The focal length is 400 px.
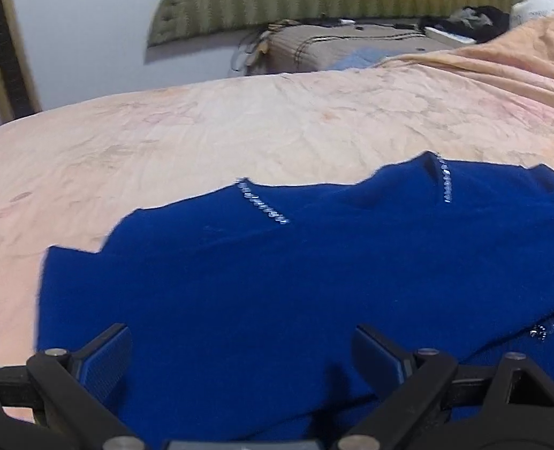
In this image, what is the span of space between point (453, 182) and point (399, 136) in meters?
0.107

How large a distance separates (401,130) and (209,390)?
1.140 ft

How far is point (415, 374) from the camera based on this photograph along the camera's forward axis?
0.088m

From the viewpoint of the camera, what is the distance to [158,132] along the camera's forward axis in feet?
1.489

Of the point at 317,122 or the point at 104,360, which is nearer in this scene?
the point at 104,360

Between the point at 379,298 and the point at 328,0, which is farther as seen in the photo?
the point at 328,0

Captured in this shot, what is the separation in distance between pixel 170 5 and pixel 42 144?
90.3 cm

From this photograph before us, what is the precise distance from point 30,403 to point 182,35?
1339 millimetres

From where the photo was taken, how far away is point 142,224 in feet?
0.906

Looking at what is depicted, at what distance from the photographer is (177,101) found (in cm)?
54.6

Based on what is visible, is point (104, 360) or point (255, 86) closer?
point (104, 360)

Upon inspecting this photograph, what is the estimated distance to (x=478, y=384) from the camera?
90 mm

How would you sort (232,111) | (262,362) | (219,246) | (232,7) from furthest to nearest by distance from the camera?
(232,7) > (232,111) > (219,246) > (262,362)

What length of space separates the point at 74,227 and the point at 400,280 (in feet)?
0.840

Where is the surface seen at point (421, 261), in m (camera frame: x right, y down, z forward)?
(0.087, 0.022, 0.230)

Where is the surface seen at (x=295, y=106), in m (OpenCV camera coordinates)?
(0.024, -0.148, 0.487)

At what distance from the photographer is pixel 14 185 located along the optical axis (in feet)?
1.250

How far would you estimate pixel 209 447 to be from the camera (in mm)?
58

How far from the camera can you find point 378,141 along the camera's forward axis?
394 mm

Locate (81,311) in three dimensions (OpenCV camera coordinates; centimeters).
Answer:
(-11.2, 5.0, 20.7)

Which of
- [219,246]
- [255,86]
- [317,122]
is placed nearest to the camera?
[219,246]

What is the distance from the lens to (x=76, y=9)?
1.072 metres

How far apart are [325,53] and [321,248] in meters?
0.803
